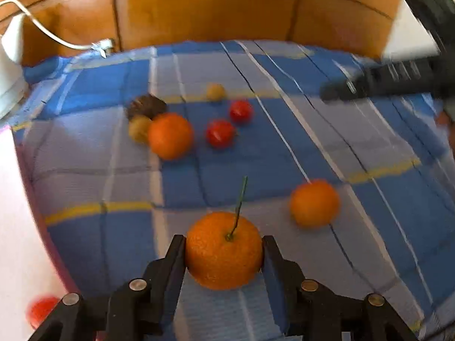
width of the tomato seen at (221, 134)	26 millimetres
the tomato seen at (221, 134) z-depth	204 millimetres
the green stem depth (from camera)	102 millimetres
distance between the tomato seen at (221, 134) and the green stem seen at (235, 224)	120 millimetres
